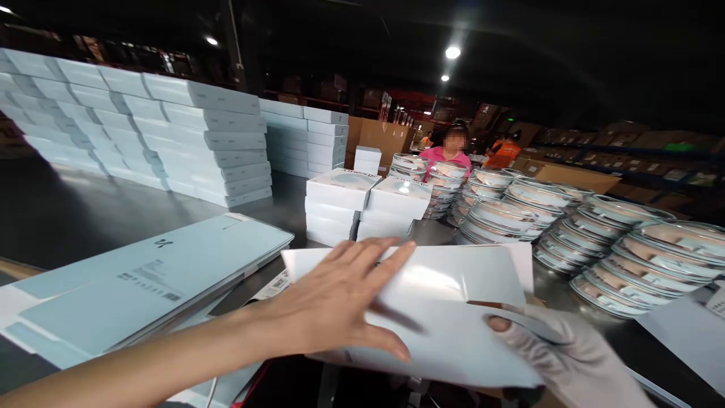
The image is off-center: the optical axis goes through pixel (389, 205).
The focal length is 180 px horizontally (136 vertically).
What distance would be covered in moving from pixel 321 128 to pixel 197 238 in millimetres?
767

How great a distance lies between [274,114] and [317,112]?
0.24 meters

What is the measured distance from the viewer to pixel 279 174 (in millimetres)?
1141

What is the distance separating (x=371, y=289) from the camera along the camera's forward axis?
0.531 feet

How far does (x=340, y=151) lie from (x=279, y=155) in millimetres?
377

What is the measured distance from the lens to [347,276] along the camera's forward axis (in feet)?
0.55

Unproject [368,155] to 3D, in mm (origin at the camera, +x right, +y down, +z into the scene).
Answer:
(-116, -360, 982)

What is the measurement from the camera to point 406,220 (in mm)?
443

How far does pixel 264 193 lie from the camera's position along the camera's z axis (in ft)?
2.51

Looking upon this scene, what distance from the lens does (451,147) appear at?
1.21 m

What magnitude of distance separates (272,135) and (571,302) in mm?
1570

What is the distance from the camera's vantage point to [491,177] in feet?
2.17

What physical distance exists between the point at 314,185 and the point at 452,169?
518 millimetres

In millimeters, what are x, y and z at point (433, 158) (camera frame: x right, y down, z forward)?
(337, -476, 1373)

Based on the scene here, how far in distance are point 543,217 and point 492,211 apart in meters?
0.20

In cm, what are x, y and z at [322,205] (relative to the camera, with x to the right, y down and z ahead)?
(-16.5, -0.1, 44.3)

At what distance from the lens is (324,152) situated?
0.96m

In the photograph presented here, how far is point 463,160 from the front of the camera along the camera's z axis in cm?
138.1
